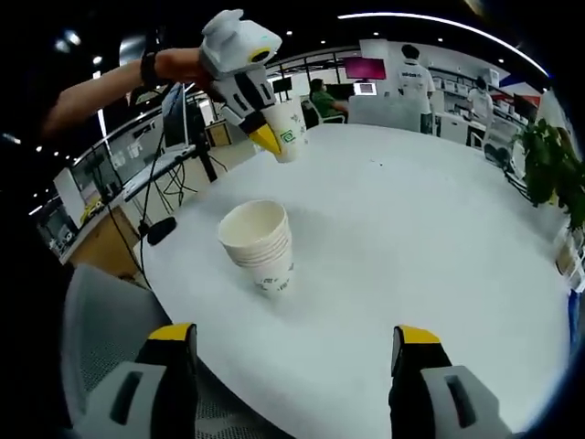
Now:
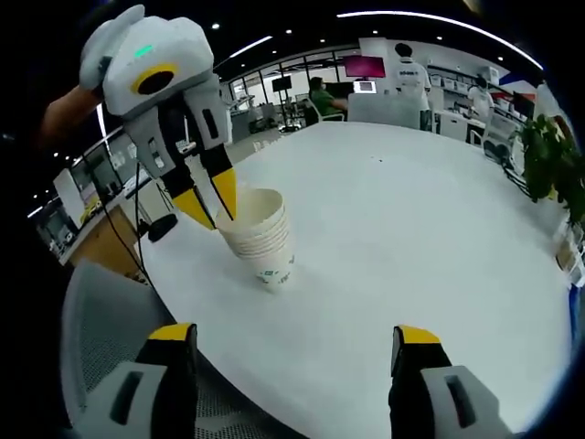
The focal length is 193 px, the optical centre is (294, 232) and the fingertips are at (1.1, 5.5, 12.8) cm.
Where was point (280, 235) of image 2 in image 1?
[280, 243]
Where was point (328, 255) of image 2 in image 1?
[328, 261]
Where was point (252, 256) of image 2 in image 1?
[252, 264]
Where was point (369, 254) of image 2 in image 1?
[369, 260]
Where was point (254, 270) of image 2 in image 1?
[253, 277]
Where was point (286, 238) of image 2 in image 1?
[286, 245]
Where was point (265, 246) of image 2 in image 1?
[265, 254]
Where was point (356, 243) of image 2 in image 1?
[356, 249]
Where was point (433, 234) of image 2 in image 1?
[434, 240]
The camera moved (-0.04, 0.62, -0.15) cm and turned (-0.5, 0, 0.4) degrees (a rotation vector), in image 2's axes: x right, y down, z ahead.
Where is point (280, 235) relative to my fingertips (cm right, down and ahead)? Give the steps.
Same point in image 1: (280, 243)
Lens distortion: small
With the camera's turn undone = (280, 243) rotated by (0.5, 0, -0.4) degrees = (280, 241)
Shift in y = 241 − 235 = 6 px, too small to triangulate
Estimated depth ≈ 18.8 cm
Right of the camera = (x − centre x) × depth ÷ focal length = (280 − 294) × 18.8 ÷ 193 = -1.4 cm
Down from the camera = (y − centre y) × depth ÷ focal length = (235 − 232) × 18.8 ÷ 193 = 0.3 cm
From the fingertips = (right, down, depth) − fingertips = (-1.4, 0.3, 18.8) − (1.1, 5.5, 12.8) = (-2.5, -5.2, 6.0) cm
Between the fingers? no
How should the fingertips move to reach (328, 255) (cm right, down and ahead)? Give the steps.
Same point in image 1: (328, 261)
Lens distortion: small
With the camera's turn undone = (328, 261) rotated by (0.5, 0, -0.4) degrees = (328, 259)
Shift in y = 259 − 255 = 4 px, too small to triangulate
Estimated depth ≈ 28.2 cm
Right of the camera ≈ 5.1 cm
Down from the camera ≈ 3.5 cm
From the fingertips = (right, down, depth) − fingertips = (5.1, 3.5, 28.2) − (1.1, 5.5, 12.8) = (4.0, -2.0, 15.4) cm
Between the fingers? no
